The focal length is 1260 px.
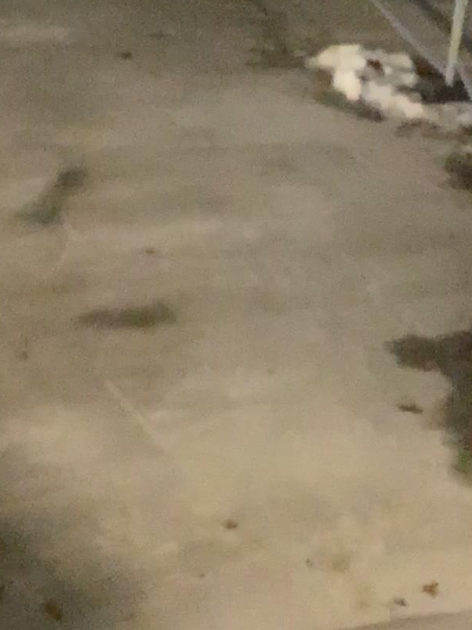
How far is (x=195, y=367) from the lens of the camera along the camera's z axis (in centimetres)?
448

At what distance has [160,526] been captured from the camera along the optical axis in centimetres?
367

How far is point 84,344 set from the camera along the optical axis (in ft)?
14.9

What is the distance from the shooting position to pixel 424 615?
3.28m

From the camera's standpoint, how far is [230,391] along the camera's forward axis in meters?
4.36

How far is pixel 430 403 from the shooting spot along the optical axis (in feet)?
14.3
